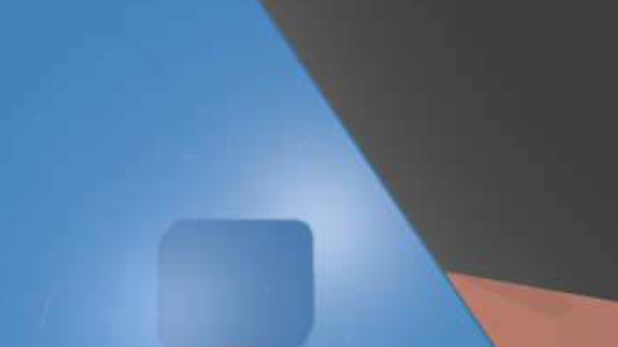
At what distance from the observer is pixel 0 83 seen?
0.816 feet

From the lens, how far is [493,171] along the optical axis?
0.572 metres

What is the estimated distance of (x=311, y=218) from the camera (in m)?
0.245

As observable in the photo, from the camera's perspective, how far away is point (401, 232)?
246mm

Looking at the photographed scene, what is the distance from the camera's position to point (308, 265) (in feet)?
0.794
